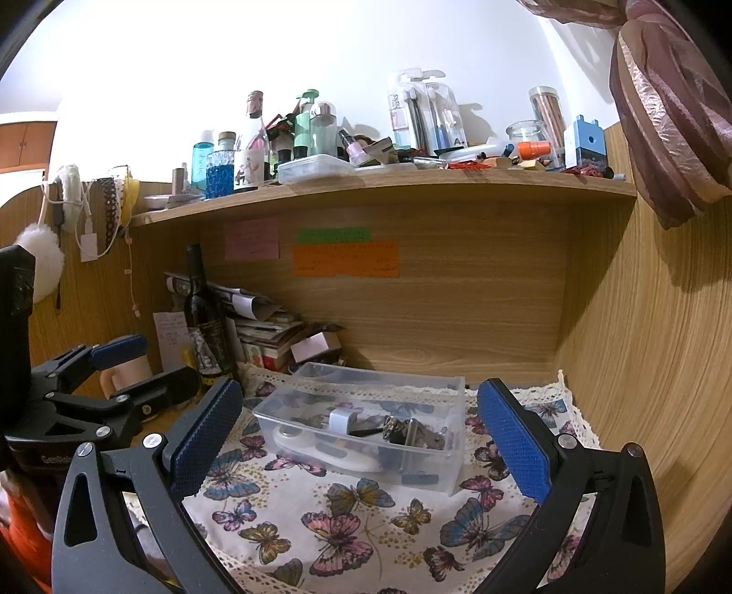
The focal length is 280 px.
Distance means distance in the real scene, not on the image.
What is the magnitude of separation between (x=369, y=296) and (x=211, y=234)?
397 millimetres

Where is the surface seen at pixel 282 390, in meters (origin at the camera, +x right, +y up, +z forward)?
(-0.111, -0.126, 0.386)

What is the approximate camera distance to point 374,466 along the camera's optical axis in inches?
11.21

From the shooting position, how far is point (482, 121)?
39.9 centimetres

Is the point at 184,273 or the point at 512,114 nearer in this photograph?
the point at 512,114

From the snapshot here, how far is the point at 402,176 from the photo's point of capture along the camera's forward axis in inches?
10.01

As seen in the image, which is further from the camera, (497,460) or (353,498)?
(497,460)

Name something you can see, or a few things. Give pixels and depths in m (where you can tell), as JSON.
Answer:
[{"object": "butterfly cloth", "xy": [366, 517], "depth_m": 0.240}, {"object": "wooden wall", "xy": [641, 366]}, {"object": "clear plastic box", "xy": [451, 450]}, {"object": "white plug adapter", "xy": [341, 418], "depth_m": 0.369}, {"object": "dark wine bottle", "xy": [204, 320], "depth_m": 0.412}]

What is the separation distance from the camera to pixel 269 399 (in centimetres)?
35.5

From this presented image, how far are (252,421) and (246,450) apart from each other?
0.219ft

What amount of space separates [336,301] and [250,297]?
16.6cm

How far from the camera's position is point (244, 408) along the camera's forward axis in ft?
1.407

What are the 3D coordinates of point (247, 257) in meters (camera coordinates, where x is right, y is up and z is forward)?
(-0.241, 0.098, 0.572)

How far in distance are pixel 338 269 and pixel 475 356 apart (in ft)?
1.008

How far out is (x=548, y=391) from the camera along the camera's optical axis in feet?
1.267

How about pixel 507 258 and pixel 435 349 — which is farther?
pixel 435 349

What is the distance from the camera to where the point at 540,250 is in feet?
1.358

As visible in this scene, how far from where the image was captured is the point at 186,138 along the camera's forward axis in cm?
56.0
